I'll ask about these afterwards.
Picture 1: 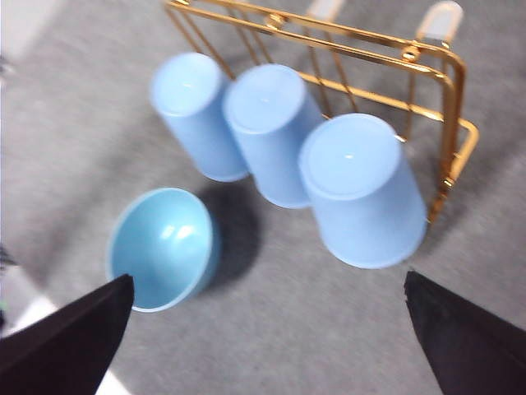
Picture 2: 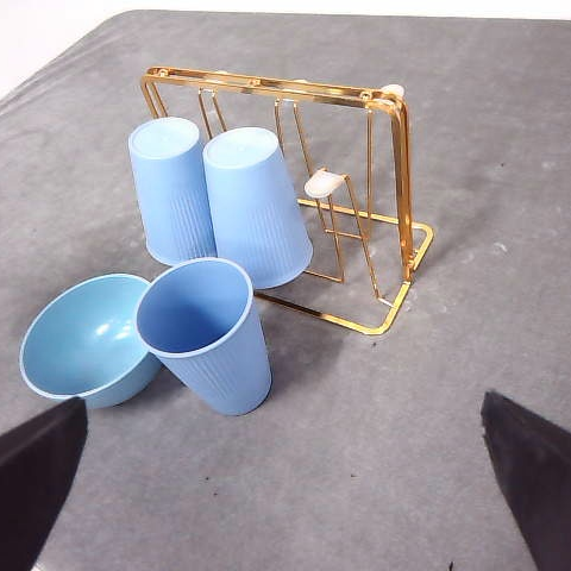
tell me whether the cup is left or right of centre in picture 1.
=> right
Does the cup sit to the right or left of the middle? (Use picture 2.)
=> left
